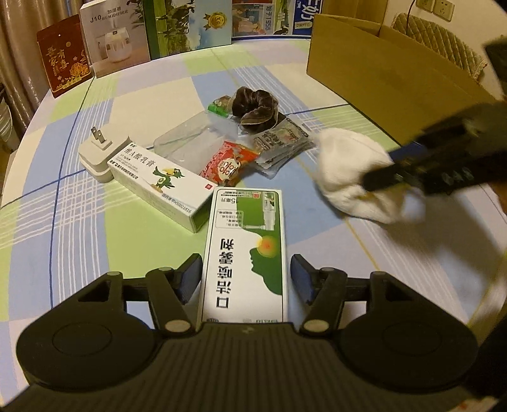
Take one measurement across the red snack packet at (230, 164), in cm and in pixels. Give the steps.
Physical size ≈ 3.1 cm
Opposite edges: (215, 153), (239, 172)
Apparent size = √((239 - 215)² + (172 - 153)²) = 31 px
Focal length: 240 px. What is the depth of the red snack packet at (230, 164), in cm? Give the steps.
Distance from the camera = focal length · physical size / apparent size = 240 · 3.1 / 31 = 24.0 cm
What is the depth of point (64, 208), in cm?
21.3
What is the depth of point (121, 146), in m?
0.24
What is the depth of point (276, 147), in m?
0.25
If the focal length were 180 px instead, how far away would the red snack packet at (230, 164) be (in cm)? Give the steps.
Distance from the camera = focal length · physical size / apparent size = 180 · 3.1 / 31 = 18.0 cm
